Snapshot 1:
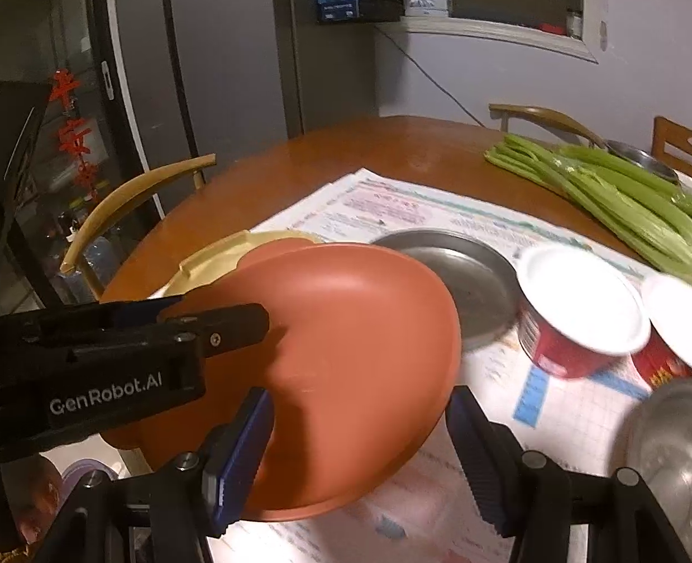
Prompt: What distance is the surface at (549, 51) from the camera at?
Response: Depth: 925 millimeters.

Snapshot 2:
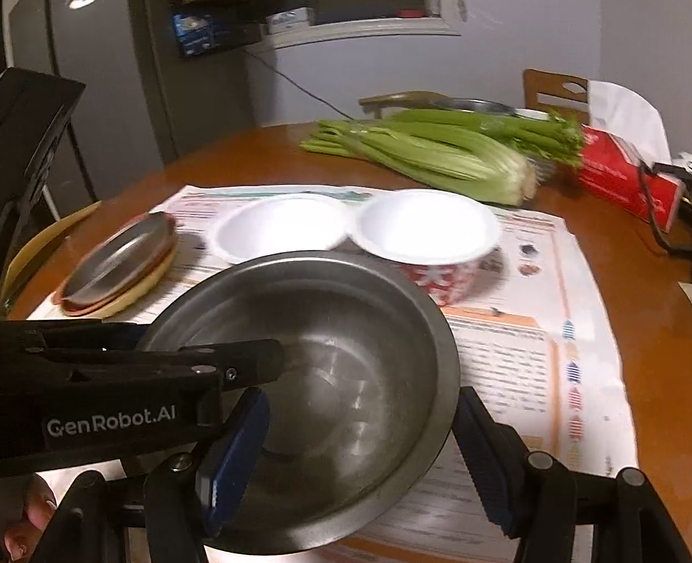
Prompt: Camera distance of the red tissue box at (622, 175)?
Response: Close to 313 millimeters.

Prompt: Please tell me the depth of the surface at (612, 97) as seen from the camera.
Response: Approximately 309 millimeters.

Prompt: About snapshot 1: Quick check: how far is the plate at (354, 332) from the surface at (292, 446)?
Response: Close to 60 millimeters.

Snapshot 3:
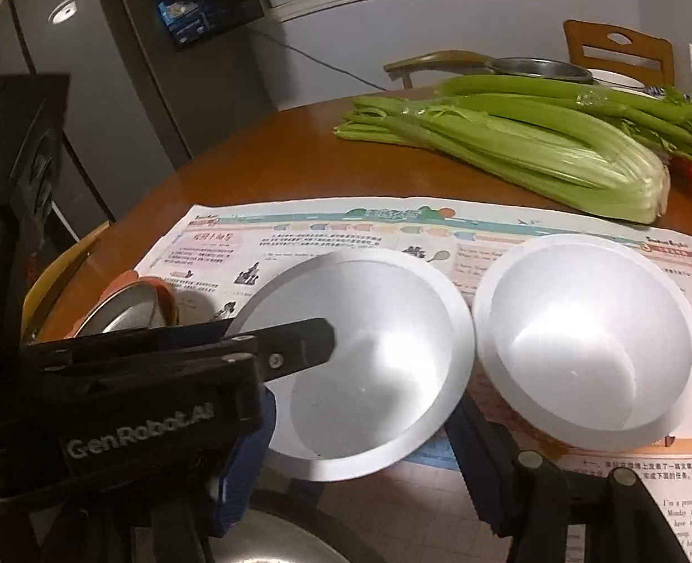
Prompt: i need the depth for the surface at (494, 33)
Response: 912 millimeters or so.

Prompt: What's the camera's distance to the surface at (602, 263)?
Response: Its depth is about 133 millimeters.

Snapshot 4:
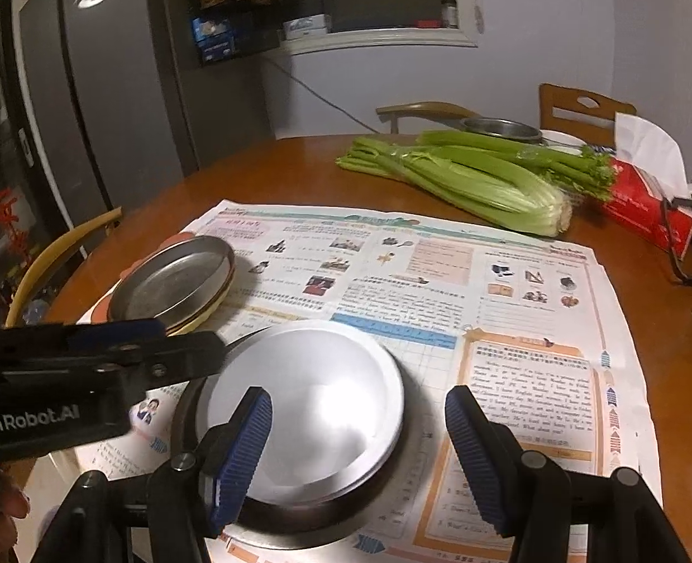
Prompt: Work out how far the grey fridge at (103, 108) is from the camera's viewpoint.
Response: Roughly 862 millimeters.

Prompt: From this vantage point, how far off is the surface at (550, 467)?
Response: Somewhere near 64 millimeters.

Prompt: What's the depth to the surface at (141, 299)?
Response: It's 318 millimeters away.

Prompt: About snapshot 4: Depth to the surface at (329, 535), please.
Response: Looks like 123 millimeters.

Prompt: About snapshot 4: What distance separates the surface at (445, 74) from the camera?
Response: That's 1183 millimeters.

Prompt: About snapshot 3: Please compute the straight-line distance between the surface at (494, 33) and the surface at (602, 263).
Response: Around 1250 millimeters.

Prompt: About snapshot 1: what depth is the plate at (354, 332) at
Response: Maybe 160 millimeters.

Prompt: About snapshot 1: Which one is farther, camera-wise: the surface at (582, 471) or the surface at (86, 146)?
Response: I think the surface at (86, 146).

